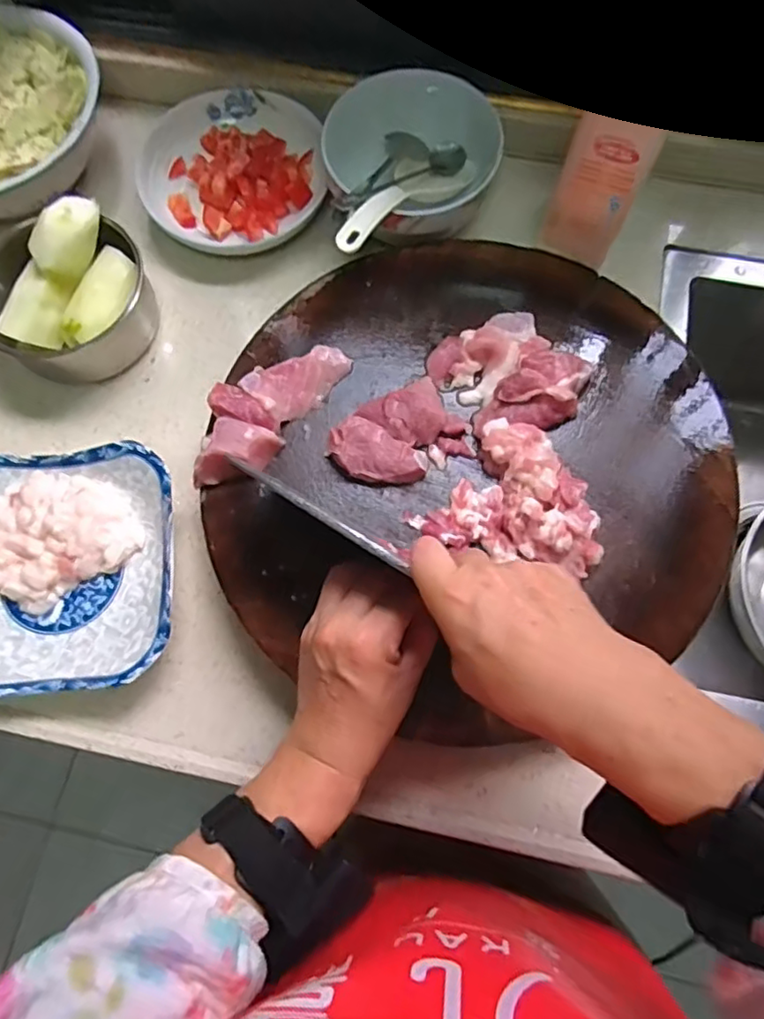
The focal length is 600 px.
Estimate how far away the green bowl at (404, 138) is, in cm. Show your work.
Edge pixels: (320, 152), (503, 152)
Physical size ≈ 15.8 cm
Size in the image = 503 - 320 = 183 px
Depth = focal length × physical size / size in the image = 600 × 15.8 / 183 = 51.8 cm
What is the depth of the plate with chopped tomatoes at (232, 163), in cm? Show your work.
Edge pixels: (136, 175), (325, 175)
Physical size ≈ 17.7 cm
Size in the image = 325 - 136 = 189 px
Depth = focal length × physical size / size in the image = 600 × 17.7 / 189 = 56.2 cm
